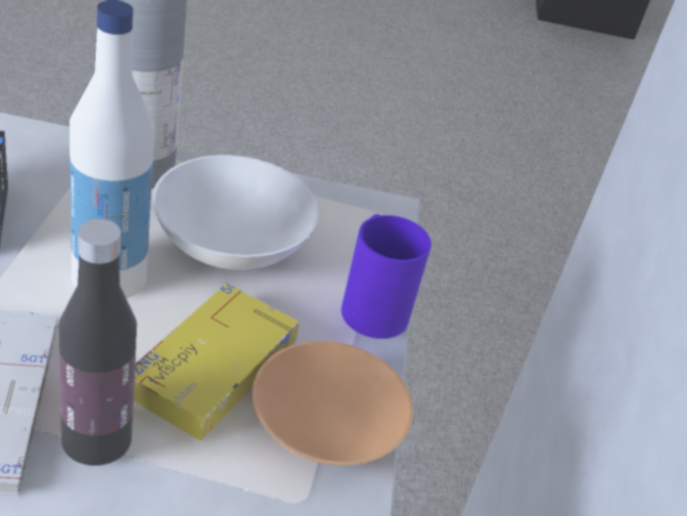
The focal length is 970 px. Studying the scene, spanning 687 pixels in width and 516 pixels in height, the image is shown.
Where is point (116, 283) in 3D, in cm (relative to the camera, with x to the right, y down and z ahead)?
(-16.9, 1.9, 71.5)

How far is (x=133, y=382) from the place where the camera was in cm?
78.7

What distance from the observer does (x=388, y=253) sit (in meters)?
1.012

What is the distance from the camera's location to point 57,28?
8.844 feet

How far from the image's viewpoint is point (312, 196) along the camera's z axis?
3.517ft

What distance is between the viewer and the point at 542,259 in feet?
7.391

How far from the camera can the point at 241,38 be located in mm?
2831

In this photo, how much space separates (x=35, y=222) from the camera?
104.2 centimetres

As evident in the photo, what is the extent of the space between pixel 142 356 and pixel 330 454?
0.675 feet

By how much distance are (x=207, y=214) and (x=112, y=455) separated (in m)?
0.355

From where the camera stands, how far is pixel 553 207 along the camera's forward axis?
242.8 cm

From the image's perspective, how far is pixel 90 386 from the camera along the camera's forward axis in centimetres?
75.2

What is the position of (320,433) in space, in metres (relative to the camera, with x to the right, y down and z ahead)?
(-0.021, 0.160, 0.879)

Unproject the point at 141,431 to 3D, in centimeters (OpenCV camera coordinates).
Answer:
(-17.9, 15.3, 85.1)
